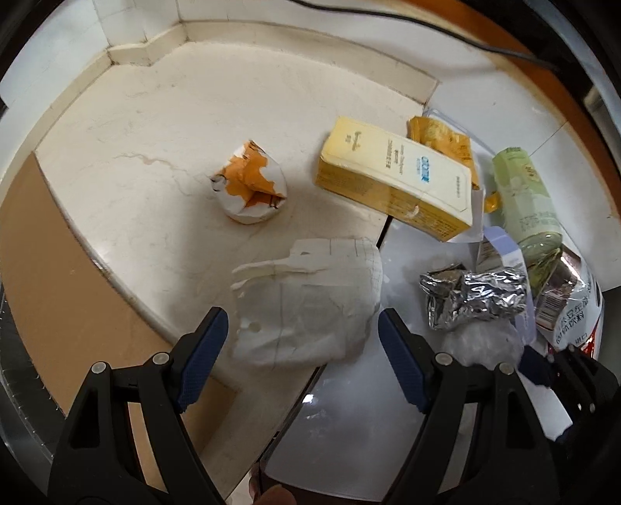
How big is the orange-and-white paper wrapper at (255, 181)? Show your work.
Physical span ≈ 4.7 cm
Edge pixels: (226, 214), (274, 161)
Apparent span = √((274 - 226)² + (214 - 161)²) = 72 px
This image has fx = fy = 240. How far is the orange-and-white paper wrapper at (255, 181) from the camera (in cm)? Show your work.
Depth = focal length × physical span / apparent span = 240 × 4.7 / 72 = 15.7 cm
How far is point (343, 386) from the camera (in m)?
0.135
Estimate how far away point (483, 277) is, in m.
0.105
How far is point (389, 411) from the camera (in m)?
0.130
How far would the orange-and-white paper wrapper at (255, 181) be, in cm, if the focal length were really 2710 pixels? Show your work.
Depth = focal length × physical span / apparent span = 2710 × 4.7 / 72 = 176.9 cm
